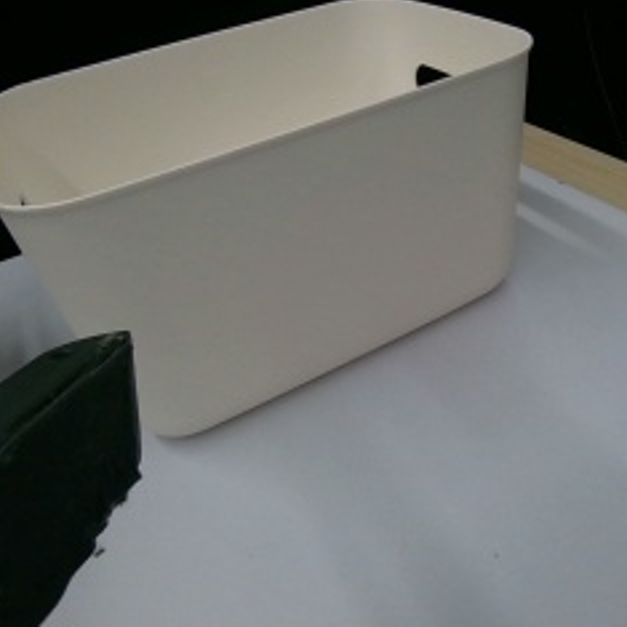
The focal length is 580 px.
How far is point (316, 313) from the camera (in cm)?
28.5
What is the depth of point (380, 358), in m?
0.33
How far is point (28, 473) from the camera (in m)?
0.06
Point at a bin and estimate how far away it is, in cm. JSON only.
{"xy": [252, 180], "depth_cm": 22.9}
